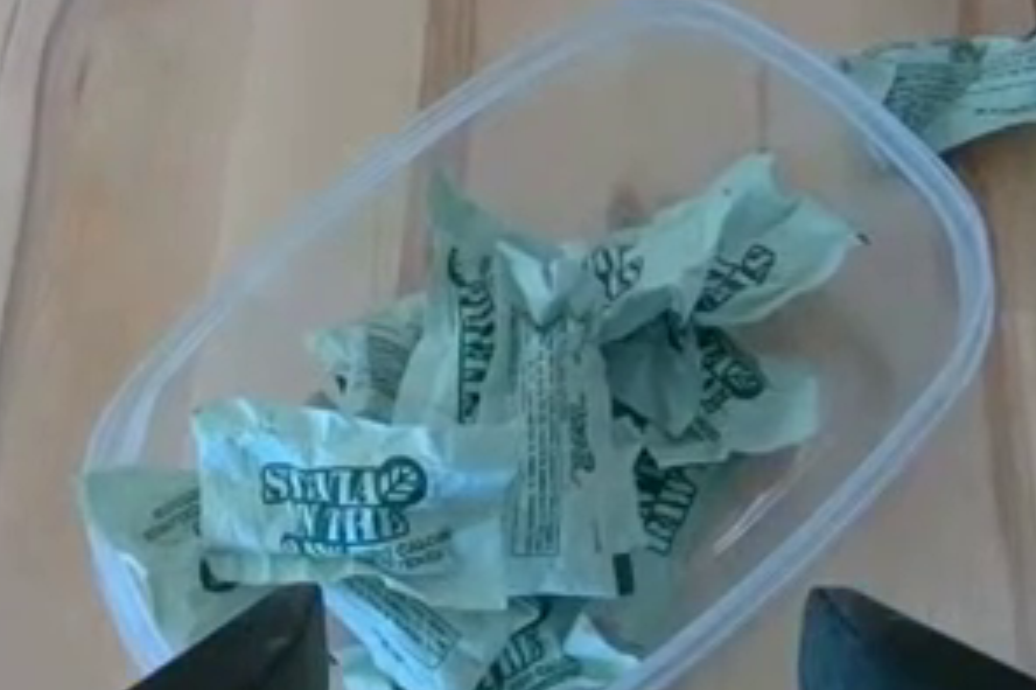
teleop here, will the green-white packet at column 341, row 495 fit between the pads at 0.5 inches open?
No.
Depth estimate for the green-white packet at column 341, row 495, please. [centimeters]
17.5 centimeters.
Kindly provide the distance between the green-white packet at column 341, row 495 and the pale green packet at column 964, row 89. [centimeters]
14.3 centimeters.
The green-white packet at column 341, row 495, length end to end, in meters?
0.048 meters.
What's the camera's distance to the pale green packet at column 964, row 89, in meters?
0.216 meters.
